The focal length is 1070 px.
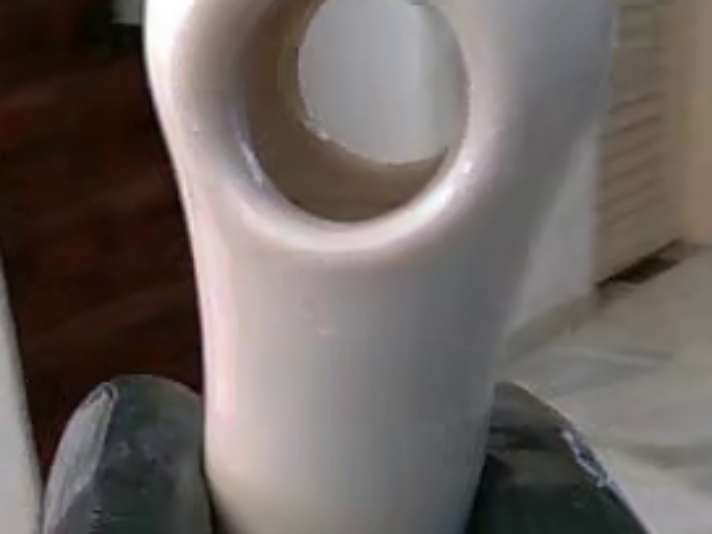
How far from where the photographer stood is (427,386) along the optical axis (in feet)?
0.228

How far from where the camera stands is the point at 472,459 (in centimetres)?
7.5

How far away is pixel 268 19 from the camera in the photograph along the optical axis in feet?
0.215

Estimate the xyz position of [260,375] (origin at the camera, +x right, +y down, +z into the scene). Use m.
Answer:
(-0.006, 0.007, 0.070)

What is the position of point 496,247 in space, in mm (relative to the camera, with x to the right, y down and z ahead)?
(8, -1, 67)

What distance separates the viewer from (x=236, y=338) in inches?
2.77

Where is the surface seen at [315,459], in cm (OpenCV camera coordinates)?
(-0.3, 1.3, 7.0)

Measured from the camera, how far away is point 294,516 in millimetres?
71

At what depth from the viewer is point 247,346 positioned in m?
0.070

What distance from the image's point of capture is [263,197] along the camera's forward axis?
0.219ft

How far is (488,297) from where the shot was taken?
0.227 ft

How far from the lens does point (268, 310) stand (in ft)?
0.222
